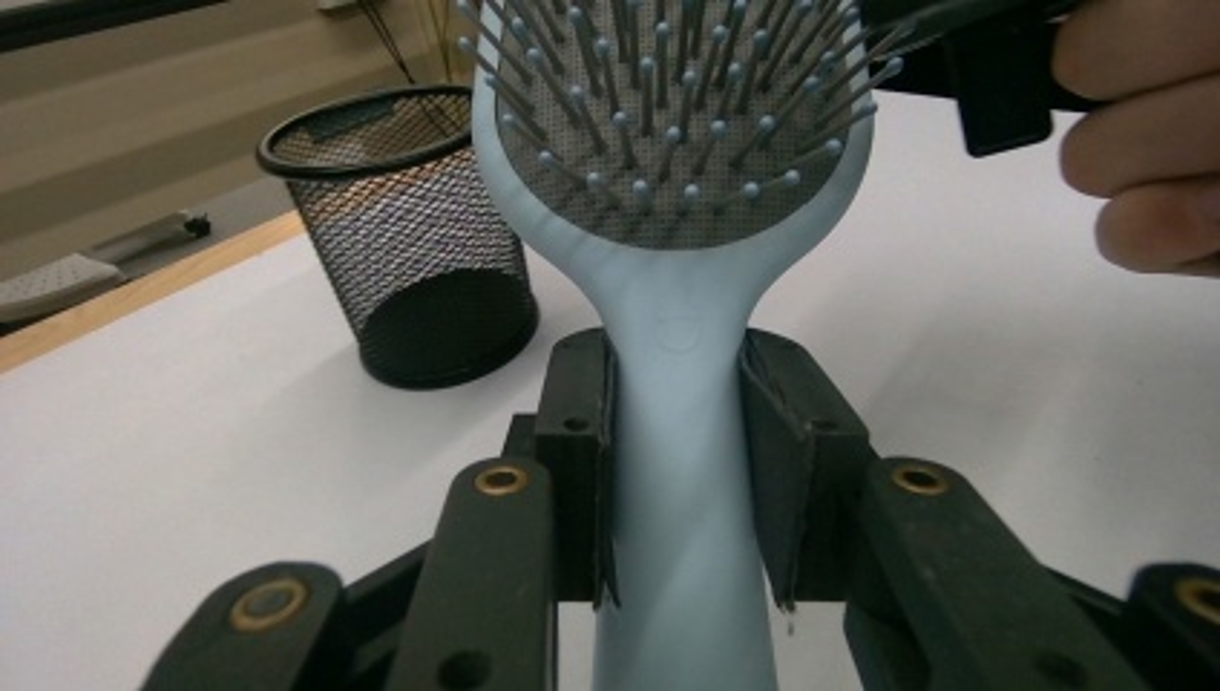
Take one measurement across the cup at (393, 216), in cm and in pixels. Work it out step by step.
Physical size ≈ 12.4 cm
Edge pixels: (353, 98), (452, 384)
Apparent size = √((452 - 353)² + (384 - 98)²) = 303 px
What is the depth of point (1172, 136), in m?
0.127
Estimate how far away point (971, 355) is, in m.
0.238
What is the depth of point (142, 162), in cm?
115.4
